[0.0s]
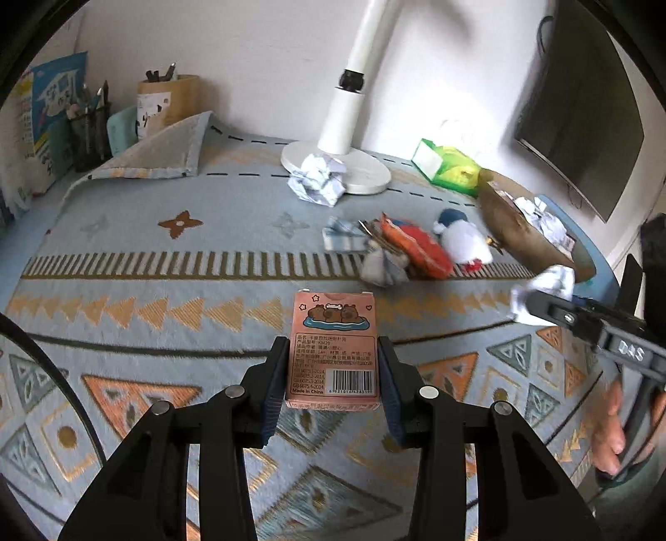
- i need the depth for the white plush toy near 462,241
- 0.233 metres.
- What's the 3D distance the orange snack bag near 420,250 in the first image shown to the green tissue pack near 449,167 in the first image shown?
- 0.267 metres.
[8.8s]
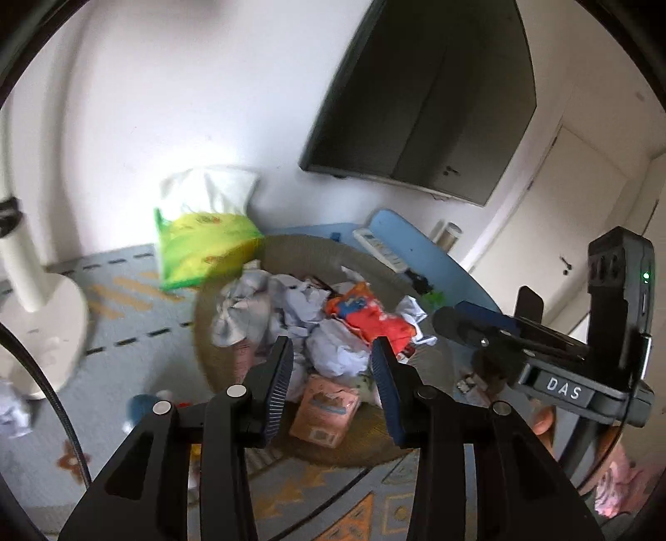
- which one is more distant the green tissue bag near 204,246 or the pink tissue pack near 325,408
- The green tissue bag.
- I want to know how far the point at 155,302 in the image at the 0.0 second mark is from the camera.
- 0.141 metres.
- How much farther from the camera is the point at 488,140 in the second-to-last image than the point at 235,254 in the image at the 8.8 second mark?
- 0.180 metres.
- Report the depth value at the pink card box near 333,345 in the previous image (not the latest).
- 0.107 metres.
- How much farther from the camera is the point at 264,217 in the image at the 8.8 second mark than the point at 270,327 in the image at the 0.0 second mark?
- 0.254 metres.
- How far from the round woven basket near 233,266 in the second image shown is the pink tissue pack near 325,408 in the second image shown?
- 0.163 metres.
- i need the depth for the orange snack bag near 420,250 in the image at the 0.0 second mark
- 0.208 metres.
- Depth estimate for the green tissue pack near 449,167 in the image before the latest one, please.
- 0.374 metres.
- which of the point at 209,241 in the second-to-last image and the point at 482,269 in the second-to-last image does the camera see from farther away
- The point at 482,269 in the second-to-last image.
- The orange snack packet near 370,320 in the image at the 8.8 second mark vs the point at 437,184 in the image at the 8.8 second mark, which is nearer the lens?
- The orange snack packet near 370,320 in the image at the 8.8 second mark.
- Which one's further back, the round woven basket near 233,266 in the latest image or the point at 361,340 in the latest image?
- The round woven basket near 233,266 in the latest image.
